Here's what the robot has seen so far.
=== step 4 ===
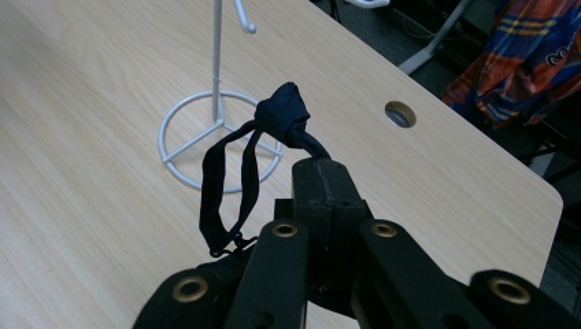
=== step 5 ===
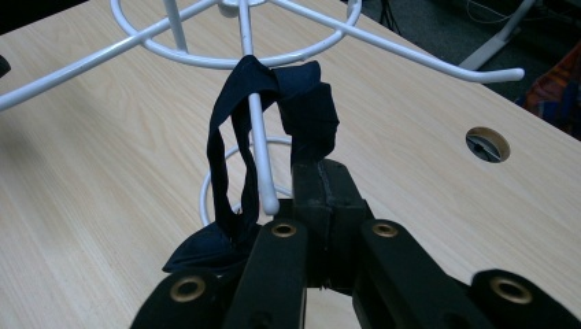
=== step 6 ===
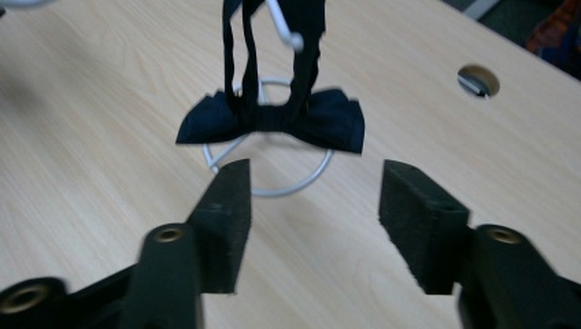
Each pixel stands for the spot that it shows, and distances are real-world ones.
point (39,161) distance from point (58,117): 51mm
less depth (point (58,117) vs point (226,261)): point (226,261)
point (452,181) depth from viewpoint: 297mm
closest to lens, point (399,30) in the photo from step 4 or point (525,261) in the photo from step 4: point (525,261) in the photo from step 4
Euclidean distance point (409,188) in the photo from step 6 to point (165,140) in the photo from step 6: 276mm
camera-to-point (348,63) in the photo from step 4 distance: 455mm
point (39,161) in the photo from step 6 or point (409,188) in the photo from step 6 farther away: point (39,161) in the photo from step 6
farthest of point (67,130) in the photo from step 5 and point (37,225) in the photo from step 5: point (67,130) in the photo from step 5
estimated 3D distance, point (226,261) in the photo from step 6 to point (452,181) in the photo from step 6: 287mm
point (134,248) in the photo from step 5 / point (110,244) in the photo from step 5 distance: 23mm
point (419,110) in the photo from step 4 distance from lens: 441mm
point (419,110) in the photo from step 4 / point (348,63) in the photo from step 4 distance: 128mm
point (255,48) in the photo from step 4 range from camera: 425mm
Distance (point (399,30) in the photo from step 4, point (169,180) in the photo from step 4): 1748mm
